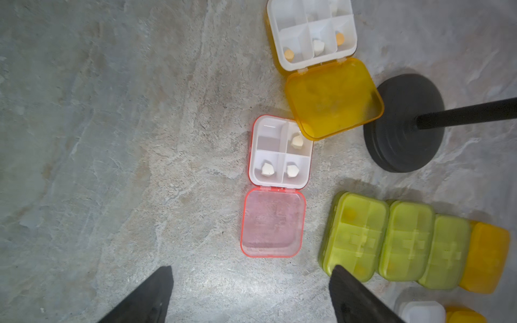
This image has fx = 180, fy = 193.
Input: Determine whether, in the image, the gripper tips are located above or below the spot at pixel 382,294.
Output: Above
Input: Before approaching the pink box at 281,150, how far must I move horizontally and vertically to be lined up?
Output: Right 0.032 metres and up 0.018 metres
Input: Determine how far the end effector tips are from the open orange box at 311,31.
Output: 0.206 metres
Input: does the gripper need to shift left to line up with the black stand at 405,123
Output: No
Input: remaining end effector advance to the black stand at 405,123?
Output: 0.152 metres
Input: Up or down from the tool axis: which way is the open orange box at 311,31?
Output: Up
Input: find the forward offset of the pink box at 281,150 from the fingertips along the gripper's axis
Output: 0.117 metres
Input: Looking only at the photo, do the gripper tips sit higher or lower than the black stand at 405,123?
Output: Lower
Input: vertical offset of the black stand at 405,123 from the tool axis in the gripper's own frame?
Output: Up 0.038 metres
